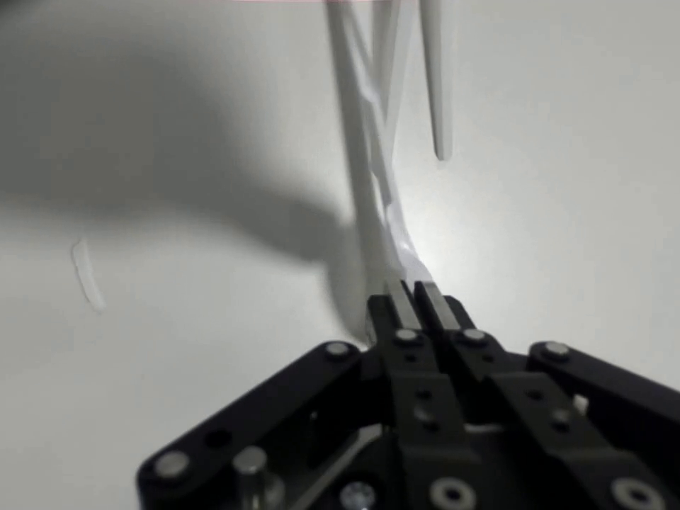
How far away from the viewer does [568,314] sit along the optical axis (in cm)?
25.6

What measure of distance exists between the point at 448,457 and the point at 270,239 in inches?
4.22

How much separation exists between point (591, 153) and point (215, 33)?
6.50 inches

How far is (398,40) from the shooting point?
0.520 feet

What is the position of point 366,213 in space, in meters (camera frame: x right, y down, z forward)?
(0.010, -0.015, 0.181)

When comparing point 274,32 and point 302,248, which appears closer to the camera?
point 274,32

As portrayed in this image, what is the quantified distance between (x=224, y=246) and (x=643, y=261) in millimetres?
222

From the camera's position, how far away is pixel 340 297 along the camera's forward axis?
0.631 ft

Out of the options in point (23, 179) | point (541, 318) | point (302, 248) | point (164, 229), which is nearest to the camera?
point (23, 179)

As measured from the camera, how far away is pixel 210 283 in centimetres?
16.7

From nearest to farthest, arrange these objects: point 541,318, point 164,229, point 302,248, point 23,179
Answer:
point 23,179, point 164,229, point 302,248, point 541,318

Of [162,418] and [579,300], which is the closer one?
[162,418]

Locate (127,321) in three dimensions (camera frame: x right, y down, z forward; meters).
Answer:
(-0.072, 0.023, 0.161)

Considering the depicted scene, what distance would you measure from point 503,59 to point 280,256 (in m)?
0.107

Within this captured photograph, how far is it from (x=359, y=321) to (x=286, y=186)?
69mm

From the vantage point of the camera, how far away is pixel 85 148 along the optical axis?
0.134 meters

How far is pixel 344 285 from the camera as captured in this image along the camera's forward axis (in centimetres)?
19.1

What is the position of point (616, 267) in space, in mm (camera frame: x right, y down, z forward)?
(141, 6, 255)

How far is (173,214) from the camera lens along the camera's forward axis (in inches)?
5.98

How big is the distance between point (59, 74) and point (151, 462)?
10.3 cm

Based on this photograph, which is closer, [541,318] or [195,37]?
[195,37]

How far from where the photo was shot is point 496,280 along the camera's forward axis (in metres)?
0.224

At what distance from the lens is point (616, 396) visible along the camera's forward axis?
107 millimetres
